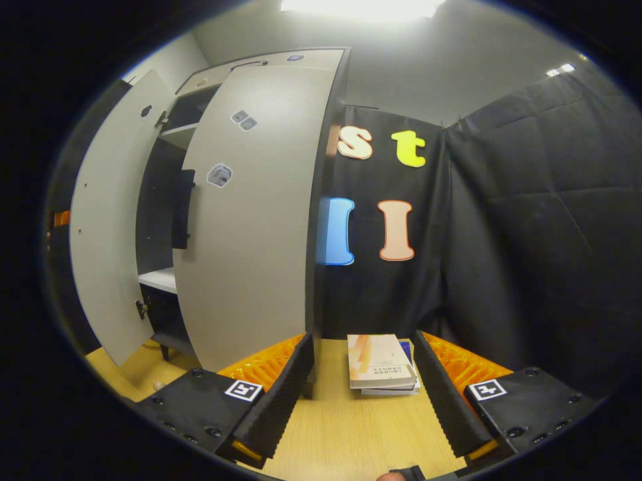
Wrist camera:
Query: How distant is pixel (291, 204) from pixel (471, 214) in cm? Use a full sentence.
Result: The Euclidean distance from pixel (471, 214) to pixel (291, 204) measures 84.1 cm.
Query: Which is farther out, pixel (471, 214) or pixel (319, 192)? Use a full sentence.
Result: Given pixel (471, 214) and pixel (319, 192), the farther one from the lens is pixel (471, 214).
Query: depth of pixel (261, 137)
Answer in cm. Use a full sentence.
Result: The camera sees pixel (261, 137) at a depth of 36.4 cm.
Query: How far into the scene is pixel (529, 329), counting from the camera in cm? Use a full sentence.
Result: Pixel (529, 329) is at a depth of 38.0 cm.
Query: camera to pixel (518, 226) longer than camera to pixel (291, 204)? (Y/N)
Result: Y
Query: What's the z-distance of pixel (291, 200) from the camera in cm? Use a full sentence.
Result: In camera coordinates, pixel (291, 200) has a depth of 37.2 cm.
Query: Determine the distance from pixel (261, 137) to pixel (319, 192). Answer in cm. Use a full sentence.
Result: Pixel (319, 192) lies at a distance from pixel (261, 137) of about 18.1 cm.
Query: Estimate the true distance between pixel (291, 200) and pixel (529, 329). Answer in cm. Use a full sentence.
Result: The distance separating pixel (291, 200) and pixel (529, 329) is roughly 84.3 cm.
